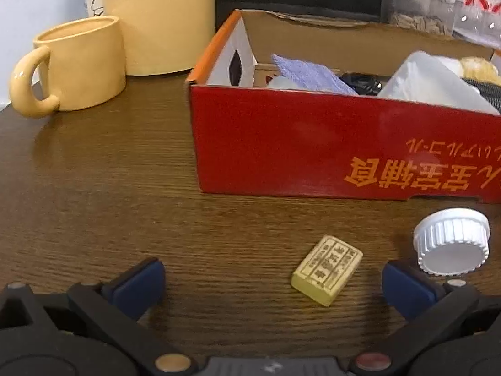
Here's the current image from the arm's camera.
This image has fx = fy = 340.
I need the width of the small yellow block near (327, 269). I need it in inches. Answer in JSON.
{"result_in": 0.9}
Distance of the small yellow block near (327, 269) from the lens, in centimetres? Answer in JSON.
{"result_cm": 14.7}
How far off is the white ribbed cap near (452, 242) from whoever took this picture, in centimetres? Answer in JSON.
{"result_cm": 13.5}
